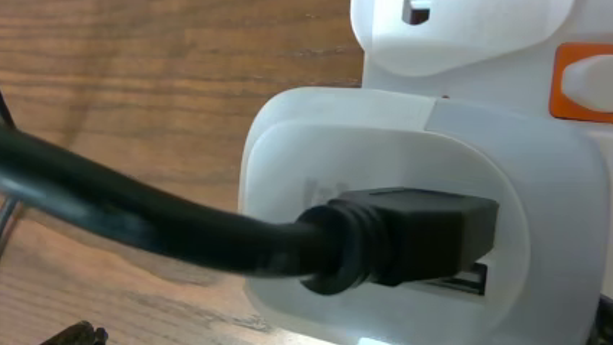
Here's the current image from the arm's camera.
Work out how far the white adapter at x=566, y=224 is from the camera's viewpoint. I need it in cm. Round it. 7
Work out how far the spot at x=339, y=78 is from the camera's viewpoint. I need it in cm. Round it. 14
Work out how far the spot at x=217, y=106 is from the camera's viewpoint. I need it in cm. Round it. 17
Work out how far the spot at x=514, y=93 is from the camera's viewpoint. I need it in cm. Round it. 10
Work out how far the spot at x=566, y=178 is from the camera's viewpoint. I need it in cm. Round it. 7
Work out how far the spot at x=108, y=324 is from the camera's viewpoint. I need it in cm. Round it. 20
